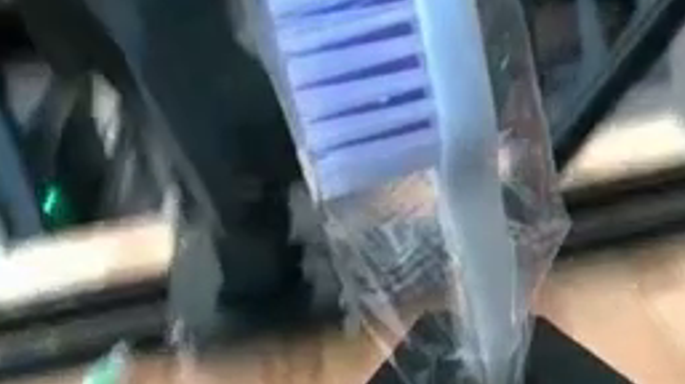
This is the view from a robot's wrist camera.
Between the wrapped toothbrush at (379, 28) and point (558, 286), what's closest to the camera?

Comparing the wrapped toothbrush at (379, 28) and point (558, 286), the smaller distance from the camera belongs to the wrapped toothbrush at (379, 28).

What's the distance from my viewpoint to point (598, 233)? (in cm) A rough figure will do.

The z-distance from the camera to point (598, 233) is 58 cm.

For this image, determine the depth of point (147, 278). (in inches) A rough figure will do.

In this image, the depth of point (147, 278) is roughly 25 in.

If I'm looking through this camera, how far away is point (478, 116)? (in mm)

Measured from the camera, point (478, 116) is 79 mm away.

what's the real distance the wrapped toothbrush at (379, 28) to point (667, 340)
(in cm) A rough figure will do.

The direct distance between the wrapped toothbrush at (379, 28) and point (667, 340) works out to 46 cm.

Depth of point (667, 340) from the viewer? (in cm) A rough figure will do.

From where the picture was taken, point (667, 340) is about 49 cm away.

